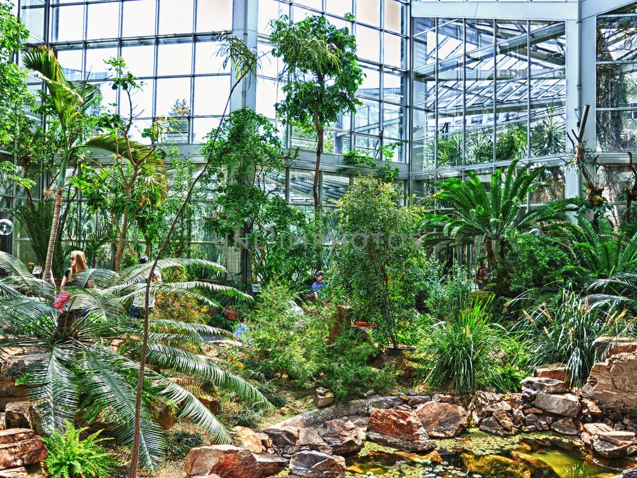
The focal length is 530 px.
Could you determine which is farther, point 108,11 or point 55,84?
point 108,11

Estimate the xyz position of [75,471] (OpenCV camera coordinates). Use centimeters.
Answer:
(-171, 164, 376)

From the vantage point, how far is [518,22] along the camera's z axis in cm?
1273

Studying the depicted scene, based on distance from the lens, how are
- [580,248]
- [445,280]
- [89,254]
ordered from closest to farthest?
[580,248] → [445,280] → [89,254]

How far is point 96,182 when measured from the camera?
33.1 feet

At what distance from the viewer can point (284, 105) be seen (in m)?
11.8

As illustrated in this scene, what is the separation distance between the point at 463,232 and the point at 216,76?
284 inches

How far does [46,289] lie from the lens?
559 cm

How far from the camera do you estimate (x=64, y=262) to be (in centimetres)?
1217

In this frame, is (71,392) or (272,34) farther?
(272,34)

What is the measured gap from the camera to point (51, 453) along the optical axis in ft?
12.8

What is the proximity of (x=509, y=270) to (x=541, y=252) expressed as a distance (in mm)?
682

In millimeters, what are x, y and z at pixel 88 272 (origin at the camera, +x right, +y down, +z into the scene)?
(-2537, 374, 5885)

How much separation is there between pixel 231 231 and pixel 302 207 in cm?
255

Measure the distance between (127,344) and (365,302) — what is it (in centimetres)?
316

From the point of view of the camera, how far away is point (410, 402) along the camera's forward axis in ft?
19.4

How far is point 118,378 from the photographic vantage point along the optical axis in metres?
4.38

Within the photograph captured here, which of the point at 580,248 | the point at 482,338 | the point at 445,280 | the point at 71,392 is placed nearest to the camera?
the point at 71,392

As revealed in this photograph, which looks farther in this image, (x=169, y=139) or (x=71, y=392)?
(x=169, y=139)

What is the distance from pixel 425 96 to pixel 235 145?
249 inches

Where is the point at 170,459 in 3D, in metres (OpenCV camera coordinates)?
(-1.22, 1.83, 4.41)

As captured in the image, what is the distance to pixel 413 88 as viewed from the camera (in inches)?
596

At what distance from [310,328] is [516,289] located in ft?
12.6
